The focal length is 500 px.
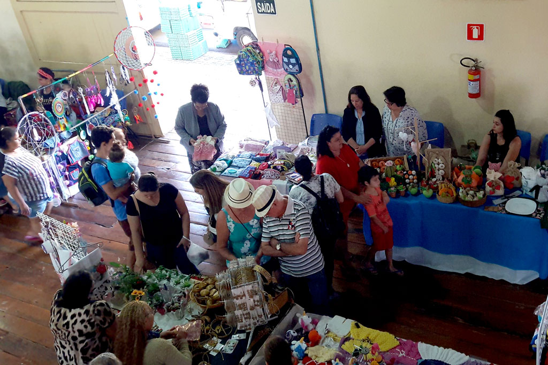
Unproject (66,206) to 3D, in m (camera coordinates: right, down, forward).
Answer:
(-2.94, 0.33, 7.10)

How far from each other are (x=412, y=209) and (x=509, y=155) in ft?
3.26

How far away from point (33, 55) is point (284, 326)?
296 inches

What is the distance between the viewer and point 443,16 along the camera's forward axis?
502 centimetres

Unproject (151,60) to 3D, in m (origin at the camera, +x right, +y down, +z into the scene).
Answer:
(-1.90, -1.89, 7.74)

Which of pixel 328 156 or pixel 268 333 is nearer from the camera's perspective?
pixel 268 333

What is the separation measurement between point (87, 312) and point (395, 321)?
102 inches

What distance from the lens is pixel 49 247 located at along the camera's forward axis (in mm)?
4805

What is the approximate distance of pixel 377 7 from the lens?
5.38 metres

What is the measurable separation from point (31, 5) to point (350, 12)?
18.4 ft

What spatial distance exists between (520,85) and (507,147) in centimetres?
79

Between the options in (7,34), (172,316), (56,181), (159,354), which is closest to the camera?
(159,354)

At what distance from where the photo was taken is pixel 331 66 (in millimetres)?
6055

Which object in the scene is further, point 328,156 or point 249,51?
point 249,51

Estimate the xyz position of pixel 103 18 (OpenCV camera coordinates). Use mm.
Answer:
(-2608, -2514, 7664)

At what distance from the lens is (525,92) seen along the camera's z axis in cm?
499

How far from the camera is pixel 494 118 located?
182 inches

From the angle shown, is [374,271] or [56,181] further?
[56,181]

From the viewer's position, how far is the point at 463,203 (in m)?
4.47

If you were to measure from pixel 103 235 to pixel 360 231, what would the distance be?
321 centimetres

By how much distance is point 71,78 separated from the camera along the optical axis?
8.16 metres

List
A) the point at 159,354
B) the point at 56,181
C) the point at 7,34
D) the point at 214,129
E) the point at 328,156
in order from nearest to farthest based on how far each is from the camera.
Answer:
the point at 159,354
the point at 328,156
the point at 214,129
the point at 56,181
the point at 7,34

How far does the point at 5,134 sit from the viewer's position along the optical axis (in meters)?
5.59
